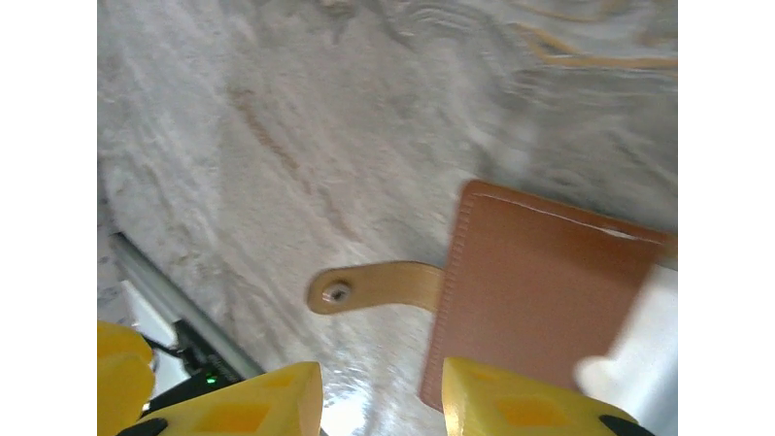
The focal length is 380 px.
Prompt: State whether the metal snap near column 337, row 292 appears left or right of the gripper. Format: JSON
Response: {"estimate": "left"}

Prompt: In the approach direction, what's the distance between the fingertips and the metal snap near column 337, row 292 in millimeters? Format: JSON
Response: {"estimate_mm": 59}

